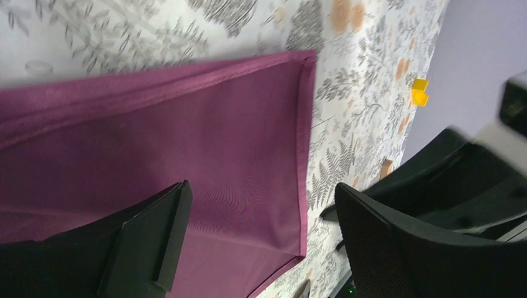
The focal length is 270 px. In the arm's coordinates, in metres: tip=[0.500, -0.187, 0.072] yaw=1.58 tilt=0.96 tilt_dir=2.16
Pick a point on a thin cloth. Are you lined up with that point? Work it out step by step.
Thin cloth: at (107, 136)
Spot straight below the gripper: (204, 161)
Error right in the picture ≈ -0.055 m
Error up in the picture ≈ 0.033 m
Picture right, in the arm's axes = (cos(yaw), sin(yaw)) = (cos(1.58), sin(1.58)) = (-0.009, 1.000)
Picture up, in the arm's axes = (-sin(yaw), cos(yaw)) = (-1.000, -0.009)
Move = error right × picture right + error up × picture up = -0.055 × (-0.009, 1.000) + 0.033 × (-1.000, -0.009) = (-0.033, -0.055) m
New position = tip + move = (0.500, -0.187) + (-0.033, -0.055) = (0.467, -0.242) m
Distance to move = √((-0.033)² + (-0.055)²) = 0.064 m
Lined up (within 0.02 m)? 0.064 ≥ 0.02, so no
